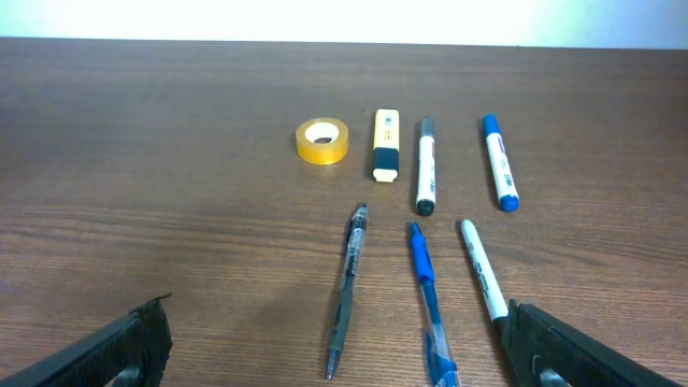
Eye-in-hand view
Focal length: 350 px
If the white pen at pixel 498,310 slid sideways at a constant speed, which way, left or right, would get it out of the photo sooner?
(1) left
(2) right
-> 2
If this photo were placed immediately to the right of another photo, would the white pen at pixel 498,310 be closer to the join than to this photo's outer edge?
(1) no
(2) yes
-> 1
